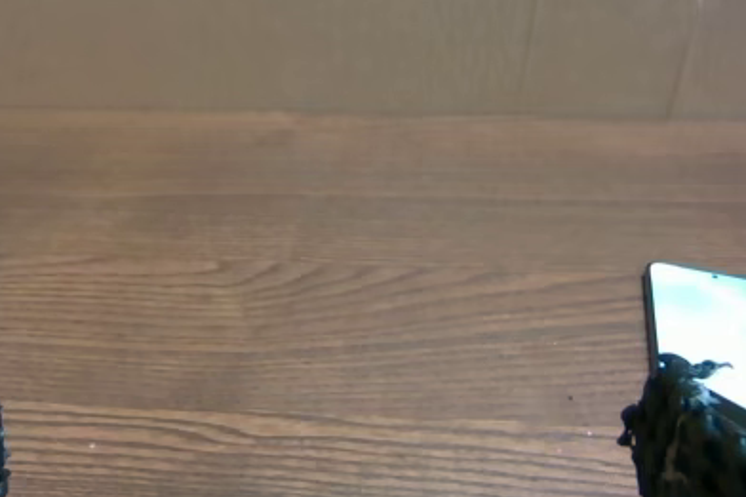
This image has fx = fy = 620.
Is the phone seen at (722, 317) to the gripper's left or to its right?

right

Quick check: fingertips to the phone seen at (722, 317), along the approach axis, how far? Report lengths in cm. Number only.

20.6

